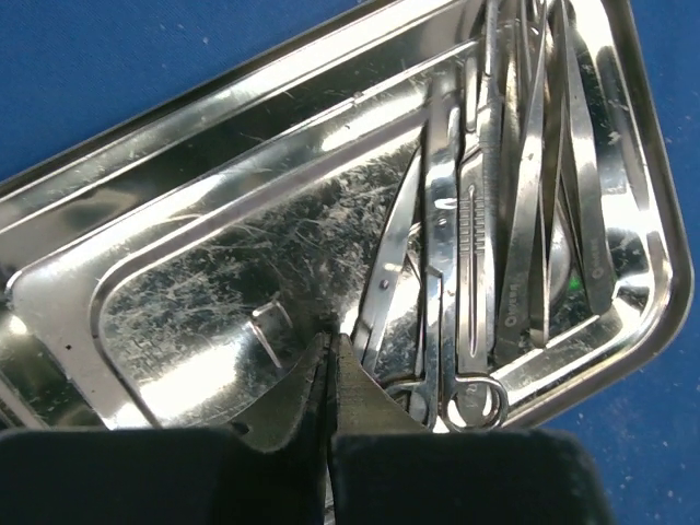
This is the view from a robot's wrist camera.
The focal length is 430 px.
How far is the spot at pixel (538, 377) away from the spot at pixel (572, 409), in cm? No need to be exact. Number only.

3

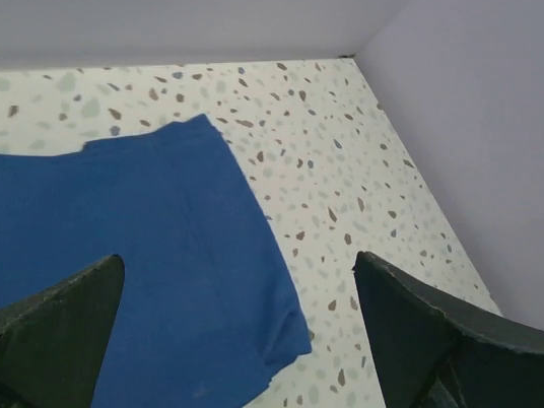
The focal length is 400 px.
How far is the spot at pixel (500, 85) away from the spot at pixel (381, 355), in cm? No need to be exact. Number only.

73

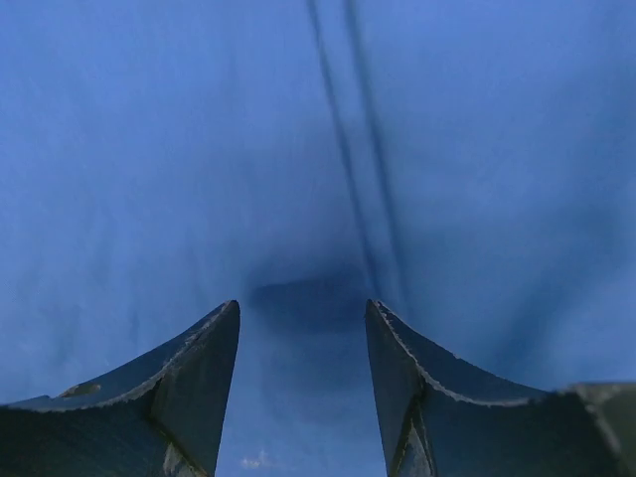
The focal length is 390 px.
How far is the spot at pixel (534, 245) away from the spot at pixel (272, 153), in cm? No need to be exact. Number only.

10

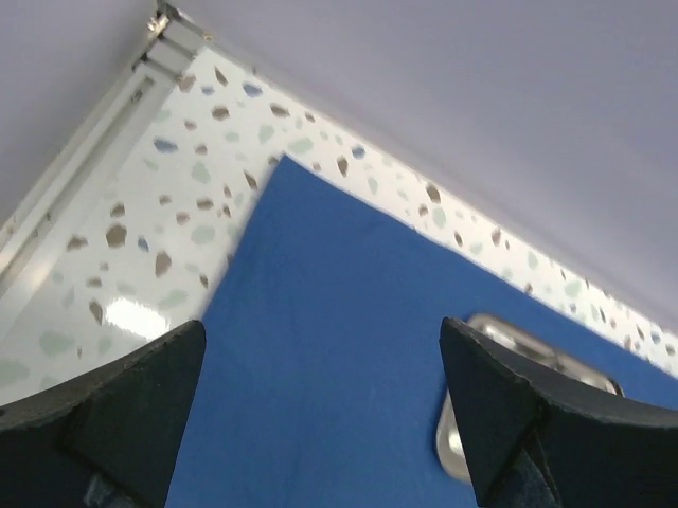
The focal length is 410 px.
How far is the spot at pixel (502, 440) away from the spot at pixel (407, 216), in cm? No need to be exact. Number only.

35

